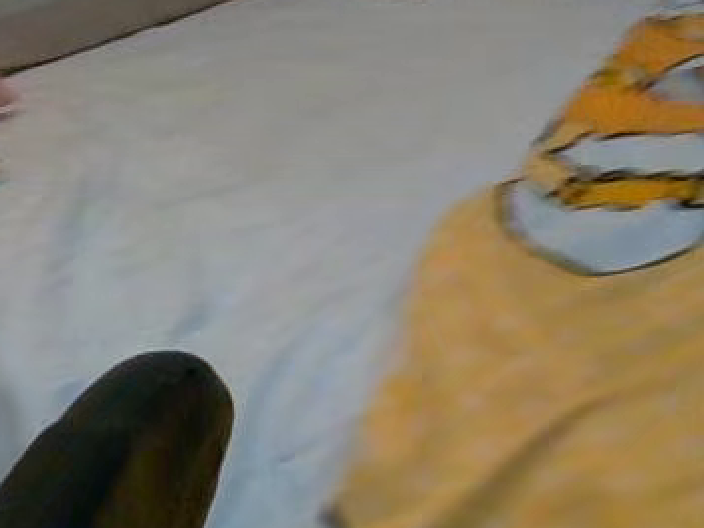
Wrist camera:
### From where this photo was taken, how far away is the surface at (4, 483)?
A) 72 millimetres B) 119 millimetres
A)

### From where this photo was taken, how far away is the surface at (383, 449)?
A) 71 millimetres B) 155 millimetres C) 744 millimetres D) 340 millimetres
D)

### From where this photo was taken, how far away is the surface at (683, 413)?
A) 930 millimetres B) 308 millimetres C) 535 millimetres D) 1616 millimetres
B)

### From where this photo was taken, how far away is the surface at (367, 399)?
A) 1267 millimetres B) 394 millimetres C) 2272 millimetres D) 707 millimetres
B)

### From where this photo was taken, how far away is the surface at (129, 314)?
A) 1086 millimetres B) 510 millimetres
B)

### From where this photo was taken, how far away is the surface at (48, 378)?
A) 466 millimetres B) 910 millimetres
A)

